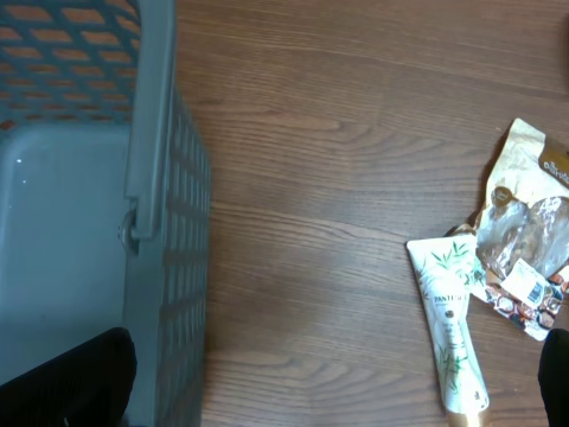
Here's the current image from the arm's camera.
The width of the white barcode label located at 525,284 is 45 millimeters.
